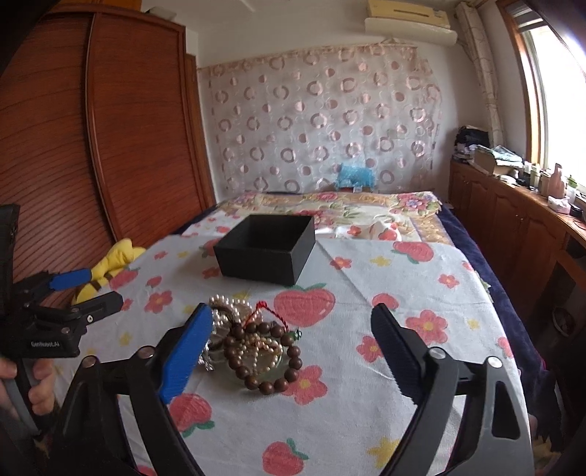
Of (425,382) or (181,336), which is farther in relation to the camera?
(181,336)

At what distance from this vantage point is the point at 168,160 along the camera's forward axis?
41.03 inches

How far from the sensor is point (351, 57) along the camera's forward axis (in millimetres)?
1416

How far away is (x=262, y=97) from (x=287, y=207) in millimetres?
1254

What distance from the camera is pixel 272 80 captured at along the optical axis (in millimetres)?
1673

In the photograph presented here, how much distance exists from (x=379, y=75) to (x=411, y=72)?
0.306 meters

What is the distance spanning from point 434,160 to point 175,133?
6.897ft

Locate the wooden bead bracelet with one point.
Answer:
[264, 357]

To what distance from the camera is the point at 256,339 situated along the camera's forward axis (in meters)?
0.208

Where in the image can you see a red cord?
(264, 309)

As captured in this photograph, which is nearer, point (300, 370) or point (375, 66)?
point (300, 370)

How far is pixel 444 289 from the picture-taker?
259 millimetres

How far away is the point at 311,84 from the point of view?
64.19 inches

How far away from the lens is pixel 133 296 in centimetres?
31.4

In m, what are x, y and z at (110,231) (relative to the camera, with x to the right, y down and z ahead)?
(-0.794, -0.065, 0.746)

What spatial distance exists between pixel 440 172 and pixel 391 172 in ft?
1.683

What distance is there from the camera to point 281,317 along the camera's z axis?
253 millimetres

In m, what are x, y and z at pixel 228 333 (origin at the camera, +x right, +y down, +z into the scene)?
(-0.068, 0.093, 0.223)

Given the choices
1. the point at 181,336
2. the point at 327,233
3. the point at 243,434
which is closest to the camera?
the point at 181,336
